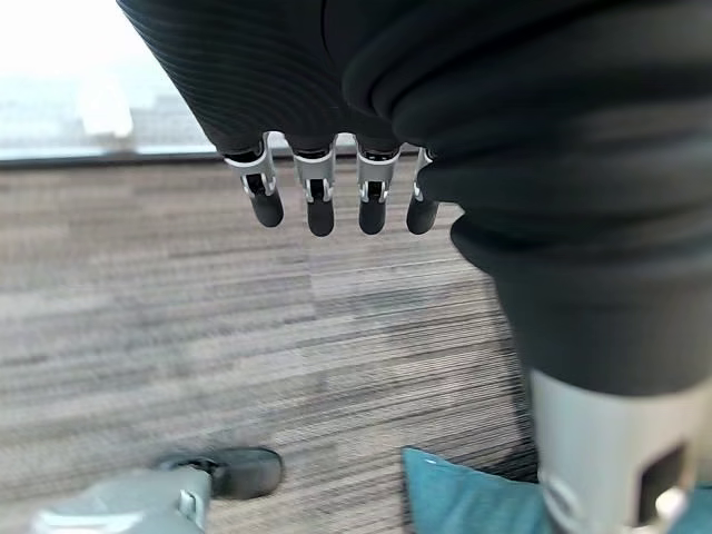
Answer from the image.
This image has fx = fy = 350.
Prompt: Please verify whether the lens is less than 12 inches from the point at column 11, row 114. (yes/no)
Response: No.

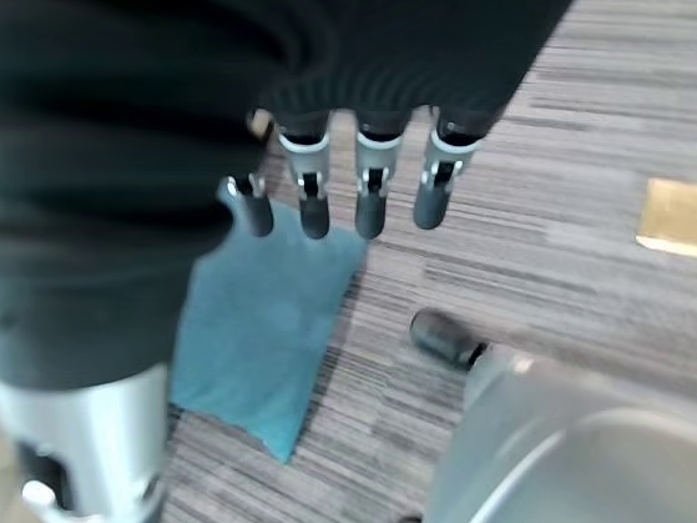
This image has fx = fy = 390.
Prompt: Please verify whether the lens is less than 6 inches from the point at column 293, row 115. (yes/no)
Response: Yes.

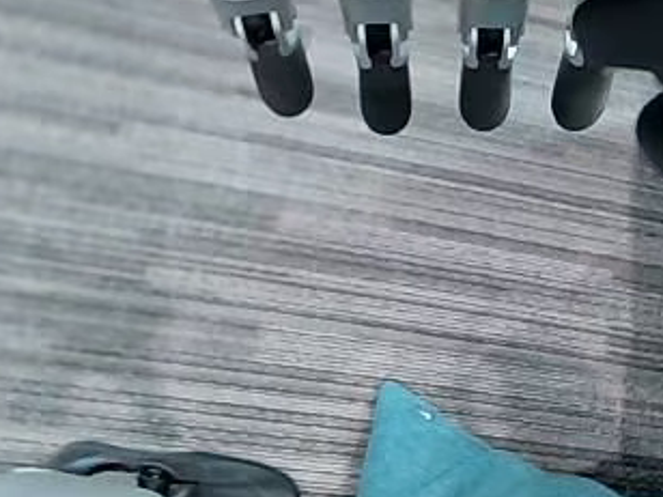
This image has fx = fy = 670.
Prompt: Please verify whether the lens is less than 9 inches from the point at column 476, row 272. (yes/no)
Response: No.

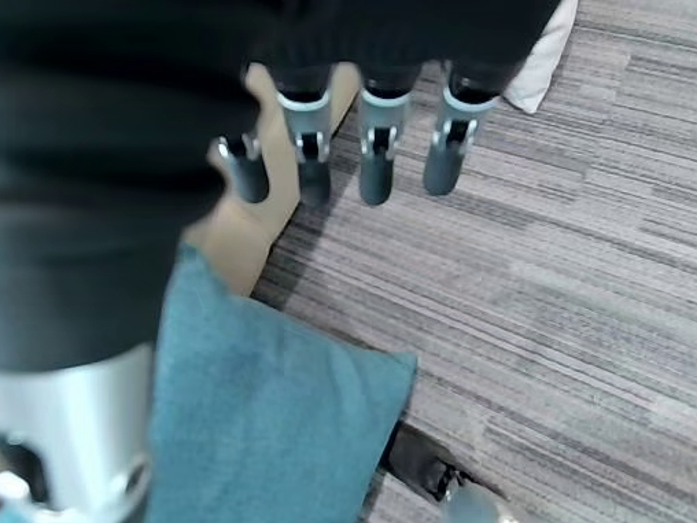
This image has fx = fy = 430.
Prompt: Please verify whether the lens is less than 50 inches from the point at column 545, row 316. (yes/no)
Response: Yes.

